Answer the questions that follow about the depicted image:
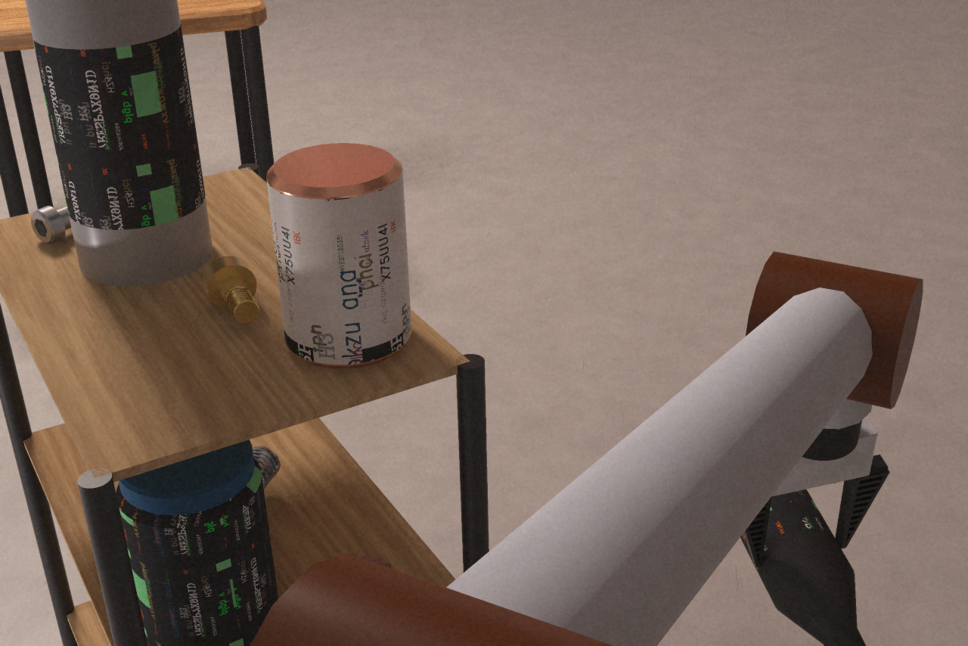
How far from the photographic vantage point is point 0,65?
3.156 m

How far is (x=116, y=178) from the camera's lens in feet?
2.408

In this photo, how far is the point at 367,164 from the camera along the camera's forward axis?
64.8 centimetres

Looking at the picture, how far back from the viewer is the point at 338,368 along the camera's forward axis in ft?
2.207

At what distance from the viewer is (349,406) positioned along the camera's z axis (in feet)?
2.125

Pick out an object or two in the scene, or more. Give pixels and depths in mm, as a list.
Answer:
- bolt (232, 287): 716 mm
- can (341, 253): 635 mm

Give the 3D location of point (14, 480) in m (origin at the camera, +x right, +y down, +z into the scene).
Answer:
(-0.599, 0.201, 1.521)

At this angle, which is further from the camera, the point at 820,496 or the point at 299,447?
the point at 820,496

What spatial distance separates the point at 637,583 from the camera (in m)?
0.478

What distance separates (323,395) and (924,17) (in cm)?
318.8

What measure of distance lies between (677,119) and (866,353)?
190.5 centimetres

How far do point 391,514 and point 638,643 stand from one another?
1.312ft

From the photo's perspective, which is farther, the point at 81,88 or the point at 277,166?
the point at 81,88

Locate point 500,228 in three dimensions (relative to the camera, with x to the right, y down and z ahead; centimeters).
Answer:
(3.0, -17.2, 217.3)

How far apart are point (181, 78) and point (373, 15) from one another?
9.512 ft

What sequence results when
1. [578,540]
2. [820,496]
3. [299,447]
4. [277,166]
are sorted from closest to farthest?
[578,540] < [277,166] < [299,447] < [820,496]

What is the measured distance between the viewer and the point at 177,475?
67.7 centimetres

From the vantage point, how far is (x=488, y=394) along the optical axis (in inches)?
66.10
